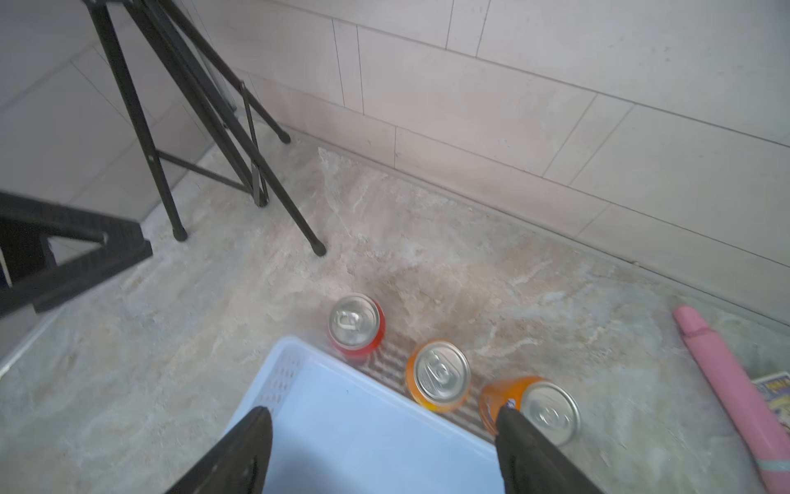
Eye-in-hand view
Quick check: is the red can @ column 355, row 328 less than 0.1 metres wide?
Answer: Yep
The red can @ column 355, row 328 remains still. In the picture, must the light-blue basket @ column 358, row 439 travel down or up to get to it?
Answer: up
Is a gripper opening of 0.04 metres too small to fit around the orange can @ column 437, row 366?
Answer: Yep
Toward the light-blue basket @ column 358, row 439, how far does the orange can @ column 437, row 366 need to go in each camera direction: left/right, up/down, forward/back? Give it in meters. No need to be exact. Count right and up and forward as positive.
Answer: -0.08, -0.11, +0.07
